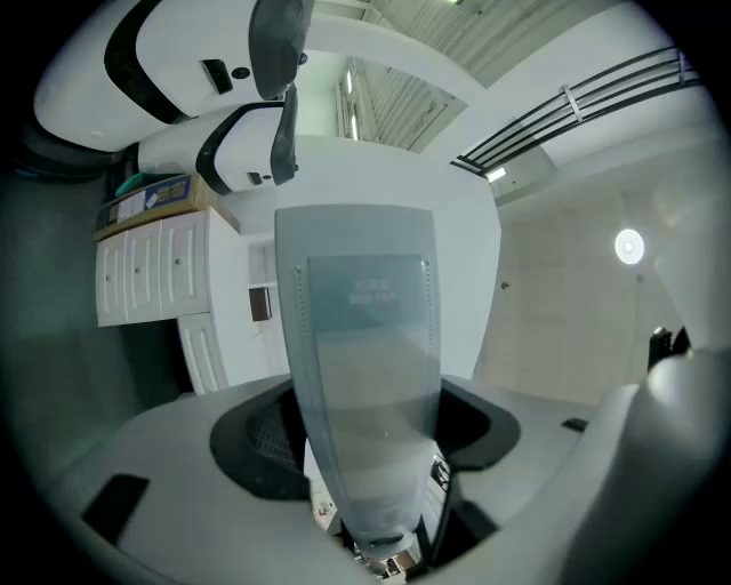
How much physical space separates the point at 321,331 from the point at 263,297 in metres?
1.03

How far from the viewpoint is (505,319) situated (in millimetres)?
3505

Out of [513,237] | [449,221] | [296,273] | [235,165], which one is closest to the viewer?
[296,273]

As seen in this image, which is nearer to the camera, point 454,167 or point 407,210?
point 407,210

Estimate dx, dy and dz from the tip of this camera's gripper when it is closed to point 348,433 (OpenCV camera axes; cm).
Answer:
(-1.7, 1.9, -3.7)

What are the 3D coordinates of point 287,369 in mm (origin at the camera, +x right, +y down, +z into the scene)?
(-565, 549, 1101)

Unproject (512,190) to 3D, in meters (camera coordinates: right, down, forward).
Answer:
(2.869, -2.022, 2.518)

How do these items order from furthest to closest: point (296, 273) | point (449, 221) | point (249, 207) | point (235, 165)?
point (449, 221) → point (249, 207) → point (235, 165) → point (296, 273)

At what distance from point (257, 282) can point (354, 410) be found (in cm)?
112.5

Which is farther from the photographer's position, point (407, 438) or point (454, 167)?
point (454, 167)

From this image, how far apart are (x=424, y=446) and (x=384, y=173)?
1779 millimetres

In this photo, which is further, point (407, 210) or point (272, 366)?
point (272, 366)

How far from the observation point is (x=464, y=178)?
1.81 meters

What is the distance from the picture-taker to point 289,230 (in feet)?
0.22

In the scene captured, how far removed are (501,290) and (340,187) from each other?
4227mm

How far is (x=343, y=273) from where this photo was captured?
0.07 metres

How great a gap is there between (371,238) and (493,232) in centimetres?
272.6

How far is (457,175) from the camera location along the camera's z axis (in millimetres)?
1761

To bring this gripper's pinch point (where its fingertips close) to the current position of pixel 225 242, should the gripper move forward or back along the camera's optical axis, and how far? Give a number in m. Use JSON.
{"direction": "forward", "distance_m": 0.499}

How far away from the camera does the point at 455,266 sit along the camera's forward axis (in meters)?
1.68

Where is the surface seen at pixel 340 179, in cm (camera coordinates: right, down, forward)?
(-21.4, -92.1, 126.1)

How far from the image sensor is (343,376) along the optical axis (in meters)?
0.07

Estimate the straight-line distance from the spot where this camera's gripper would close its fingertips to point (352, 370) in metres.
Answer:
0.04

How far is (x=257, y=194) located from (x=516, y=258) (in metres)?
4.60

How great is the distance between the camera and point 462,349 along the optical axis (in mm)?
1744

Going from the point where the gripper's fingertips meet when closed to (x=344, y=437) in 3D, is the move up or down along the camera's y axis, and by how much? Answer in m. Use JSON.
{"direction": "down", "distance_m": 0.021}

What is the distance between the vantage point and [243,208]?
989 millimetres
